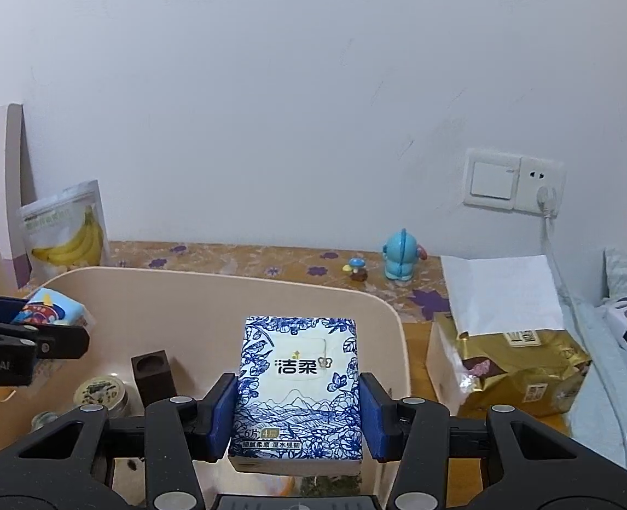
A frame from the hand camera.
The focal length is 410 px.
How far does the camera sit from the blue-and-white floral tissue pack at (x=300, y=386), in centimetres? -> 12.8
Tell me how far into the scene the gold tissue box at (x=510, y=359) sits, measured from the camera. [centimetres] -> 30.2
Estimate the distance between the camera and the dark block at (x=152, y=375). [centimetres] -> 31.0
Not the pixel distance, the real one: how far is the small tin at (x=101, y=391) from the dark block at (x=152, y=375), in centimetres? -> 6.1
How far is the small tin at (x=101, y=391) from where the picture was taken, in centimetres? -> 31.7
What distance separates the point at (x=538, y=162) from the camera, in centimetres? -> 56.6
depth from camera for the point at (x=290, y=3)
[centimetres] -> 51.3
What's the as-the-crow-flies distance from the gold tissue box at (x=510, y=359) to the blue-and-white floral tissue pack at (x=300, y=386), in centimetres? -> 24.4
